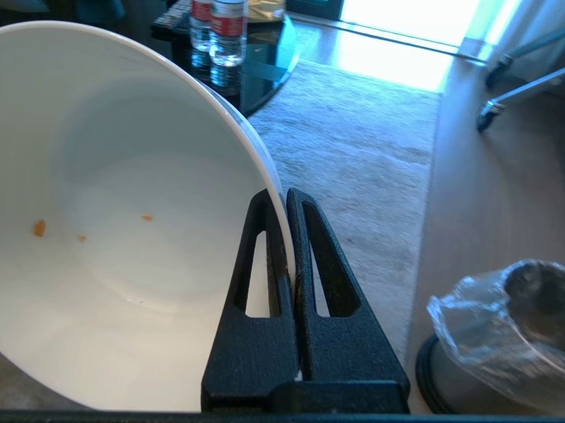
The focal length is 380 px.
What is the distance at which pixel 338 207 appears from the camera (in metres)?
1.120

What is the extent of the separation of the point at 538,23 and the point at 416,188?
1.003m

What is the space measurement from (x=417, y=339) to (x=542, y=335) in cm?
26.1

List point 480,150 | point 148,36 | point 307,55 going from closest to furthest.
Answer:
point 148,36 < point 480,150 < point 307,55

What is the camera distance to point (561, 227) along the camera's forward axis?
3.848ft

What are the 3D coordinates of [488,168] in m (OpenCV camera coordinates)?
(0.689, -0.142, 1.326)

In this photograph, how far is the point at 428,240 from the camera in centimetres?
108.4

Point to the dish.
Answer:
[93, 200]

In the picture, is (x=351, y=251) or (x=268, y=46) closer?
(x=268, y=46)

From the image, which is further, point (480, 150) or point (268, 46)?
point (480, 150)

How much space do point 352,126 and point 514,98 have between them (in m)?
0.536

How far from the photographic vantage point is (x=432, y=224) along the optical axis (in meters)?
1.127

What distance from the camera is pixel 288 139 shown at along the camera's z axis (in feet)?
4.324

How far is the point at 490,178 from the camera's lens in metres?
1.296

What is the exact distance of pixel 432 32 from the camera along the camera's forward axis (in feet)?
6.492

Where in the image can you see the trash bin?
(522,335)

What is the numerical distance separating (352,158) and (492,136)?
1.885ft

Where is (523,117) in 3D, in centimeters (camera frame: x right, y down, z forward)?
(93.3, -36.4, 154.5)

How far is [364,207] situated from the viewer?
3.724 ft

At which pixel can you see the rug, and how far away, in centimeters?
(346, 153), 129.1 centimeters
